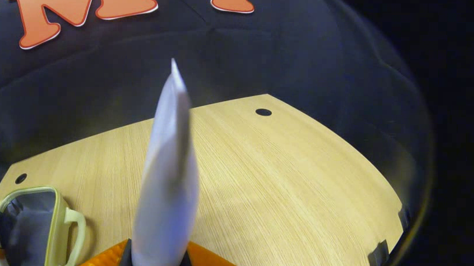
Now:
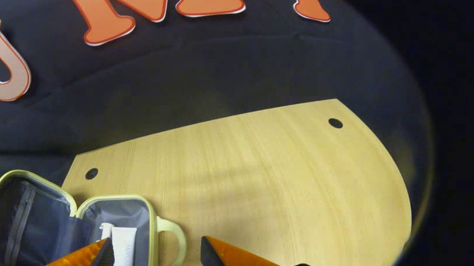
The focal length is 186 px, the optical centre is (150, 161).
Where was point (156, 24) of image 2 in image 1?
[77, 28]
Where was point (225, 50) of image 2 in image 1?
[141, 49]
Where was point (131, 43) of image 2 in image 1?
[57, 46]
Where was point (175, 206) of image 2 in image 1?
[89, 202]
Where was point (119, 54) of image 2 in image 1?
[45, 58]
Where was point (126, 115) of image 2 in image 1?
[51, 118]
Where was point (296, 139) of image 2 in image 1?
[223, 131]
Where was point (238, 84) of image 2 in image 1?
[157, 82]
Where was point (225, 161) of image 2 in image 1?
[144, 156]
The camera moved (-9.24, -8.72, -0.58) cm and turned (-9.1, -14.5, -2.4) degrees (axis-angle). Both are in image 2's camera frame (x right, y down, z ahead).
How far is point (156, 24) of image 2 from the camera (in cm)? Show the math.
Match in image 1: (77, 28)
Lens distortion: too large to triangulate
Estimated depth ~ 28.7 cm
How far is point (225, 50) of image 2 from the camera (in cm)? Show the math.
Match in image 1: (141, 49)
Lens distortion: too large to triangulate
Estimated depth ~ 34.0 cm
